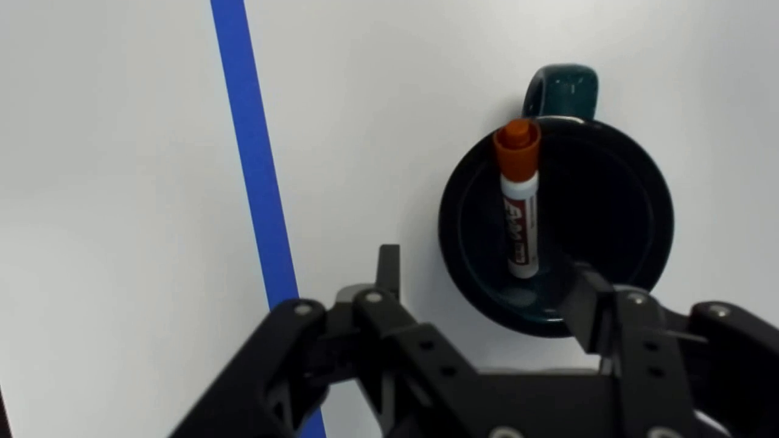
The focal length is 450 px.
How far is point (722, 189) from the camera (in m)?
0.28
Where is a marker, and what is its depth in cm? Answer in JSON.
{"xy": [518, 137], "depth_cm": 18.6}
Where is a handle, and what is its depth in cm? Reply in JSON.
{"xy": [561, 95], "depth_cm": 21.4}
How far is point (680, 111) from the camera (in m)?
0.27
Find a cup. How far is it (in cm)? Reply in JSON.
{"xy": [604, 196], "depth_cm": 22.2}
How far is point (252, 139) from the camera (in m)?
0.31
